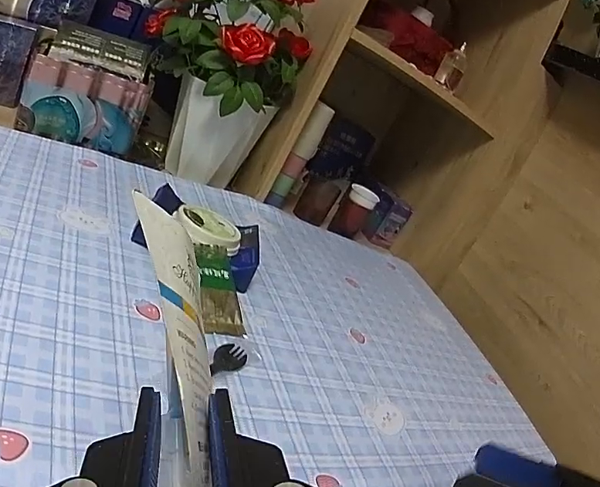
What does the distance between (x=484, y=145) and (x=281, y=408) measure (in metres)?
0.794

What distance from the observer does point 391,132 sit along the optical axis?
125.2 cm

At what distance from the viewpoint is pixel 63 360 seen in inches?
12.69

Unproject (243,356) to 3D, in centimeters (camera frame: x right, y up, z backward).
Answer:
(-5.3, -10.9, -44.7)

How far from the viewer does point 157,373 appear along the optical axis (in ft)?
1.208

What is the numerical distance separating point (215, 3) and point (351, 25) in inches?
8.87

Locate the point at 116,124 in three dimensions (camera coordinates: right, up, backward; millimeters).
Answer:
(-283, 193, -696)

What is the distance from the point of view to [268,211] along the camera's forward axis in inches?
33.19

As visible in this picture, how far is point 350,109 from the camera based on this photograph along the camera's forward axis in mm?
1193

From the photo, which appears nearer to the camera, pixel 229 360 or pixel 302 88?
pixel 229 360

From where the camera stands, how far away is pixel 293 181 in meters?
0.911

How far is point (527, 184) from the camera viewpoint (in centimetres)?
100.0

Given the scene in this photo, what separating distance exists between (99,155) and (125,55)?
238 mm

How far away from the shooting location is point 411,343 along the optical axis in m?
0.706

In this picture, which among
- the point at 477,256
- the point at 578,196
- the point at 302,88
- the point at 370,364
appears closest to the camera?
the point at 370,364

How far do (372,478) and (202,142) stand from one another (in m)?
0.597

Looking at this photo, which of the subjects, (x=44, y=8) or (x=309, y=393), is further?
(x=44, y=8)

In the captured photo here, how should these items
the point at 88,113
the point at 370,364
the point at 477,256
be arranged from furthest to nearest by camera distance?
1. the point at 477,256
2. the point at 88,113
3. the point at 370,364

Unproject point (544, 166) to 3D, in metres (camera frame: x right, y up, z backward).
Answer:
(0.563, 0.177, -0.968)

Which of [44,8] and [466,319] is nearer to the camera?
[44,8]

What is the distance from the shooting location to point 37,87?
626 millimetres

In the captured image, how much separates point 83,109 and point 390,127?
0.834m

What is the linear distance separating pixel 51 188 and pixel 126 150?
0.720ft
